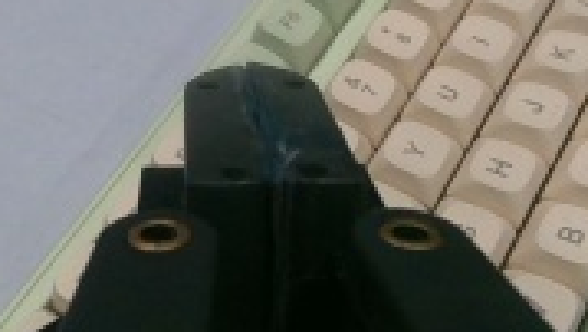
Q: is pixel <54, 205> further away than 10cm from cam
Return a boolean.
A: True
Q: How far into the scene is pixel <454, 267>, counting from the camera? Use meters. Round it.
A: 0.08
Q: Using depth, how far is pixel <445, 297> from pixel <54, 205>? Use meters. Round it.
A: 0.17
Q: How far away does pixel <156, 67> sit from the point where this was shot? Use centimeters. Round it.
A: 24
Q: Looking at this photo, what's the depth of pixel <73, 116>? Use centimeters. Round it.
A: 23
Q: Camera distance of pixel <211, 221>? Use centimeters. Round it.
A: 9
